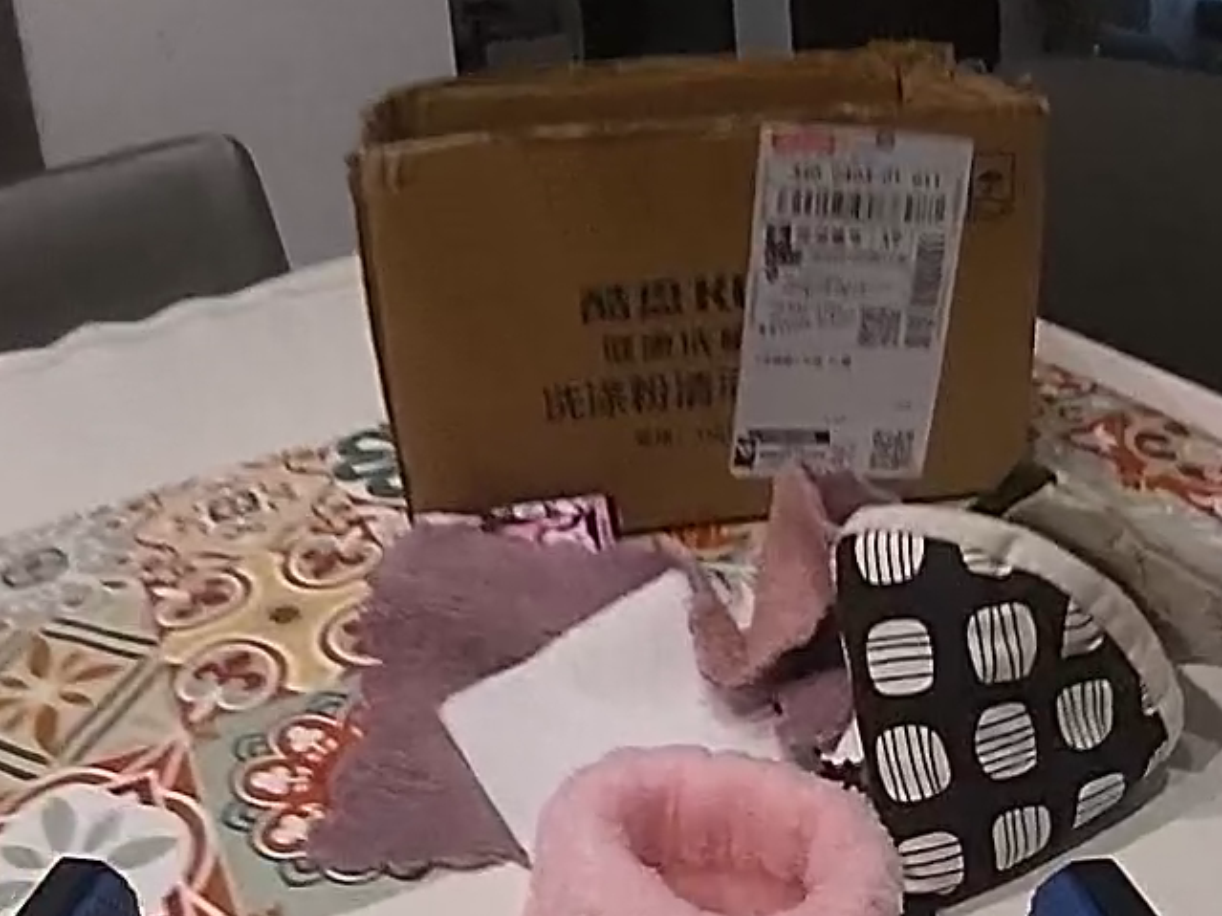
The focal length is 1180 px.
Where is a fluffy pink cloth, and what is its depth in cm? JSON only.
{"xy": [762, 872], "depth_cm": 23.2}
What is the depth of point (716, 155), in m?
0.357
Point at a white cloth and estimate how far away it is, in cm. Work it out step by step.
Location: (612, 683)
Edge pixels: (490, 798), (701, 676)
Size in pixels = sqrt((701 - 490)^2 + (798 - 676)^2) = 244 px
Physical size: about 6.7 cm
Distance from the camera = focal length * physical size / size in pixels = 1180 * 6.7 / 244 = 32.4 cm
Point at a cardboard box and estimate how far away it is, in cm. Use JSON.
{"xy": [559, 234], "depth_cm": 36.6}
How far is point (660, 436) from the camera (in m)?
0.407
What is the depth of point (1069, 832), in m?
0.267
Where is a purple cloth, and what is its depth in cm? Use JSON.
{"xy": [463, 605], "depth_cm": 35.4}
